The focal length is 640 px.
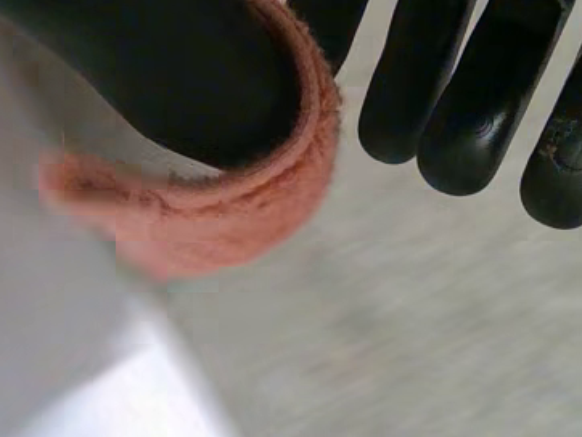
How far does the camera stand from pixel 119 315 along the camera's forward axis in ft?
1.88

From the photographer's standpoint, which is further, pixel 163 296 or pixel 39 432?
pixel 163 296

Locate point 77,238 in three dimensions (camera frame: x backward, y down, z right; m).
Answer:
(-0.581, 0.017, -0.185)

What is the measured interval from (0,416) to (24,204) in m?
0.20

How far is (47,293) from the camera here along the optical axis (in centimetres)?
49.8

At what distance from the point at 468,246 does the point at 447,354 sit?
0.324 feet

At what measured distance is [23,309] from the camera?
462 millimetres

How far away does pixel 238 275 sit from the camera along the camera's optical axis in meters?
0.60

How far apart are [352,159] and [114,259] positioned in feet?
0.80

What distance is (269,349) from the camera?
593 mm

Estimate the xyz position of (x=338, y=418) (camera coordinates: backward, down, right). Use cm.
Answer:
(-58.2, 18.3, 4.4)

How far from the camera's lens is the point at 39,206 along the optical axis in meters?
0.56

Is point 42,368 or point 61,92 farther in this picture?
point 61,92

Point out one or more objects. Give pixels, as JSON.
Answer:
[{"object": "towel", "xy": [206, 206]}]

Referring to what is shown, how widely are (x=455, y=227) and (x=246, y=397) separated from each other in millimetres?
249

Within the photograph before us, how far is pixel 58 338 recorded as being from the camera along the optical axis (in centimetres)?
48.0

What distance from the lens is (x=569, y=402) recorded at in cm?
53.6

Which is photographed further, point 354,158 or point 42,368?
point 354,158
